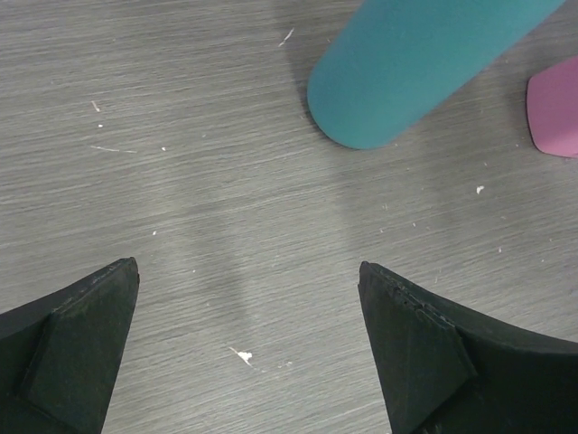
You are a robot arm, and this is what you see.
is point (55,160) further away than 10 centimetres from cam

yes

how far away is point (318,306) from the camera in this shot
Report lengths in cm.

34.6 centimetres

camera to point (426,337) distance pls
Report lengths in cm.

9.4 centimetres

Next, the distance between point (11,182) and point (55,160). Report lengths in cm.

3.8 centimetres

